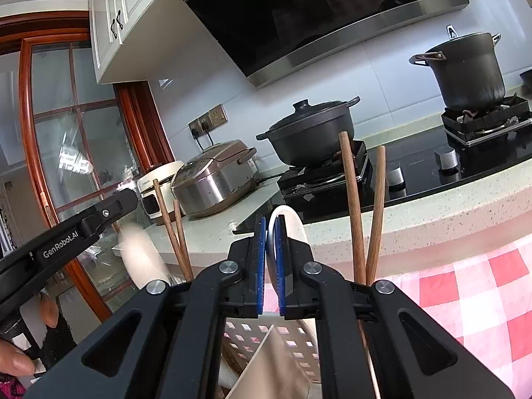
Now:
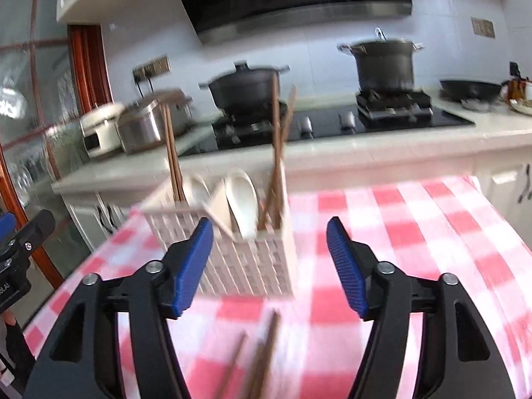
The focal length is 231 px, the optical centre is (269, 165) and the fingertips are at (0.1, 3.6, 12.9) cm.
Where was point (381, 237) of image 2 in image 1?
[501, 343]
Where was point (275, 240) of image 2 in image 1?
out of view
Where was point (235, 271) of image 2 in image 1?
out of view
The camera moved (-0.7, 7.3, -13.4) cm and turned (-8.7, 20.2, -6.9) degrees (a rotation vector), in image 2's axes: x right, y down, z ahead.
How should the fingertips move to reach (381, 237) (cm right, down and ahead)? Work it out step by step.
Same point in image 1: (501, 343)
Lens distortion: too large to triangulate
Estimated depth: about 31.0 cm
Right of the camera: about 17.0 cm
Down from the camera: about 10.9 cm
Offset = (right, down, depth) - fingertips = (17.0, 10.9, 31.0) - (0.1, 3.6, 12.9) = (16.9, 7.3, 18.1) cm
Between the fingers? no
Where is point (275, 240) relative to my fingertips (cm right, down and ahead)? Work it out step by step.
Same point in image 1: out of view, so can't triangulate
Estimated depth: about 20.9 cm
Right of the camera: about 0.6 cm
Down from the camera: about 7.1 cm
Offset = (right, down, depth) - fingertips = (0.6, 7.1, 20.9) - (0.1, 3.6, 12.9) = (0.5, 3.5, 8.0) cm
Between the fingers? no
